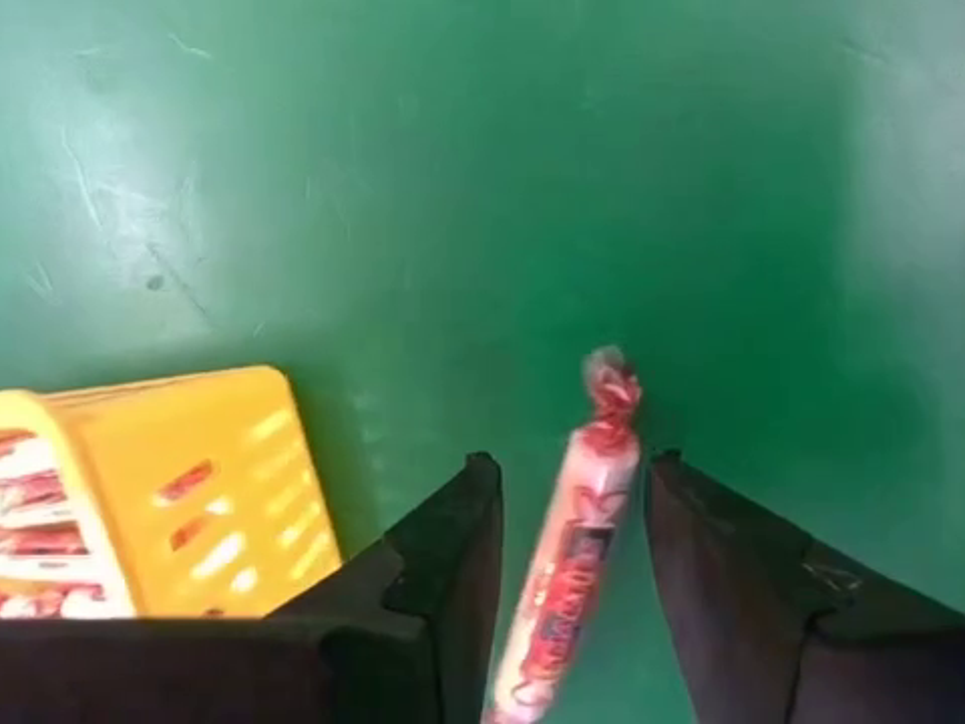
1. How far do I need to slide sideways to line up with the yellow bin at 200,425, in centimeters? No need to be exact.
6 cm to the left
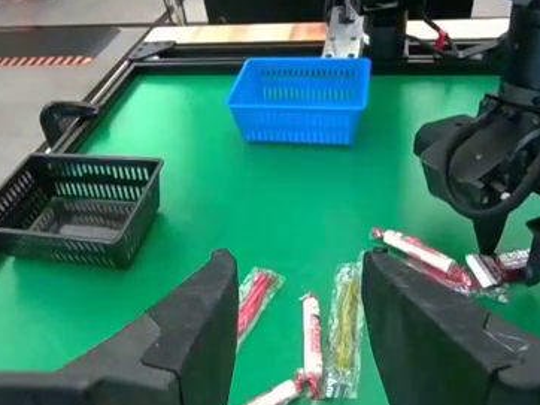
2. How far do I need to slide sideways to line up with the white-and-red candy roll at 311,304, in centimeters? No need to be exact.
3 cm to the right
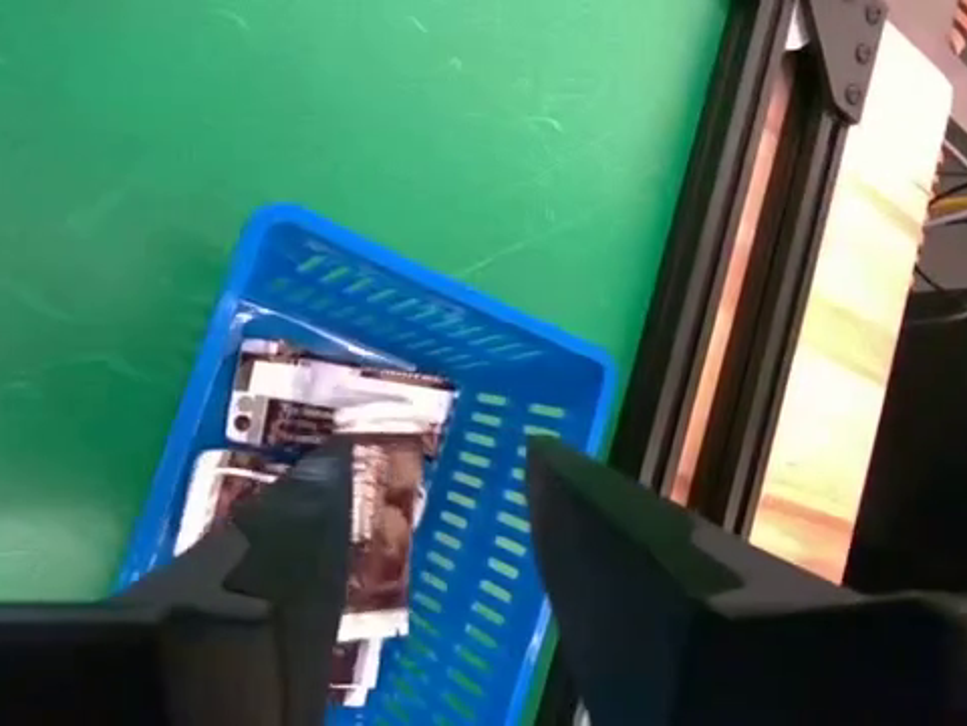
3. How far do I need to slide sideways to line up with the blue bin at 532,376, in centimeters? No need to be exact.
3 cm to the right
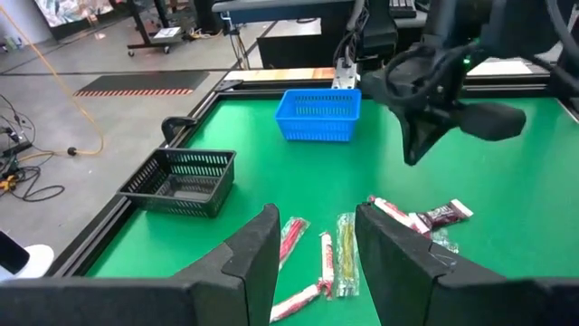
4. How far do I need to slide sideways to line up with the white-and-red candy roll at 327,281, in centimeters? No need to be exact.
3 cm to the right
